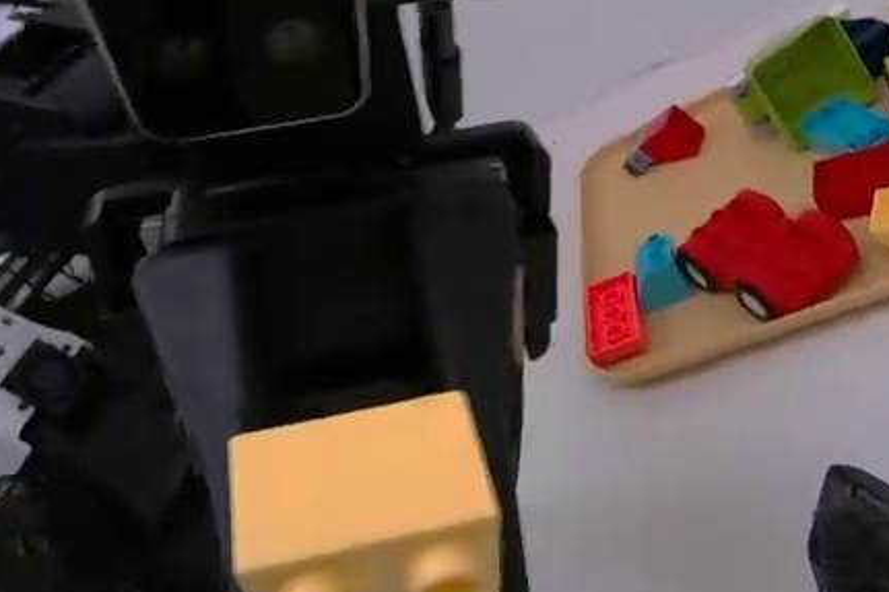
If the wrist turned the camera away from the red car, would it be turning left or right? Left.
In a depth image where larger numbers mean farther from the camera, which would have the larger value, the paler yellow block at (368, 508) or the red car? The red car.
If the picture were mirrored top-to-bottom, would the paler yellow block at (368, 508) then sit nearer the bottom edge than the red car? No.
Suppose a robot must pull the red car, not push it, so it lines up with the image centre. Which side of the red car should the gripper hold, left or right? Left.
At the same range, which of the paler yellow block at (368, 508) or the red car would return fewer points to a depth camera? The paler yellow block.
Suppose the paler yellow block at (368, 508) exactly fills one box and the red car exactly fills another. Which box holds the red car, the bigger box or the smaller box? The bigger box.
